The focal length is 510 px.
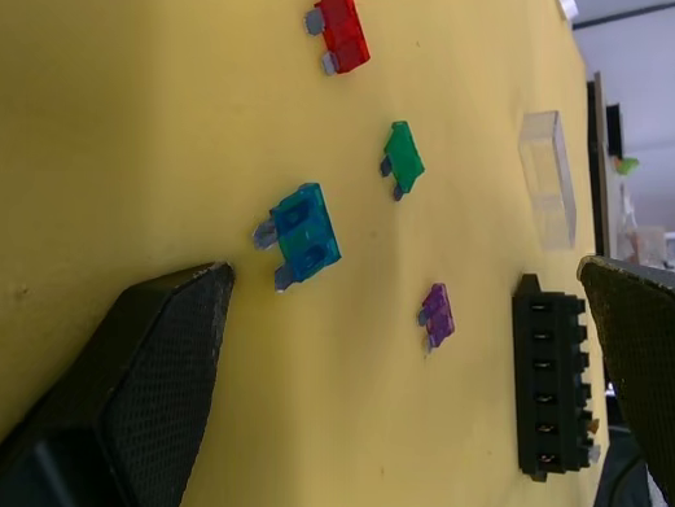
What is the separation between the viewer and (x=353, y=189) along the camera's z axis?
0.135 m

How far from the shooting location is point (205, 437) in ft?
0.291

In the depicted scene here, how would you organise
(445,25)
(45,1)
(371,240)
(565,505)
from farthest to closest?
(565,505), (445,25), (371,240), (45,1)

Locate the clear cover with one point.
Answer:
(548, 179)

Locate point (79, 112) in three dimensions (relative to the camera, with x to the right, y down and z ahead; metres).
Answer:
(-0.037, -0.020, 0.072)

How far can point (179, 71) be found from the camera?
0.088 m

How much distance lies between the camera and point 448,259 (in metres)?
0.195

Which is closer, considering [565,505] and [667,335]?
[667,335]

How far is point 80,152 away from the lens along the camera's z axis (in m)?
0.072

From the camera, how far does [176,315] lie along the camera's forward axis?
6.9 centimetres

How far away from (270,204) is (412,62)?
9.7 centimetres

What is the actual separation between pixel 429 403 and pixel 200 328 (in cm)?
11.6

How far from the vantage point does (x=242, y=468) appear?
0.315 feet

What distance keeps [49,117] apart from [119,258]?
0.022 metres

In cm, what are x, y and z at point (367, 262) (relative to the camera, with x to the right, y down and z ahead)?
(0.8, 0.2, 14.0)

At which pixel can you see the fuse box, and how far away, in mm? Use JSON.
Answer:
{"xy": [553, 384], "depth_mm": 257}

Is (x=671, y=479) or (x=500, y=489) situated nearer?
(x=671, y=479)

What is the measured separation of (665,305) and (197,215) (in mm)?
76

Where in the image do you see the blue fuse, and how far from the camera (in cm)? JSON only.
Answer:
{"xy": [302, 232], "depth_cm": 10.7}

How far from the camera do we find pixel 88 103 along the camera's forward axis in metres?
0.073
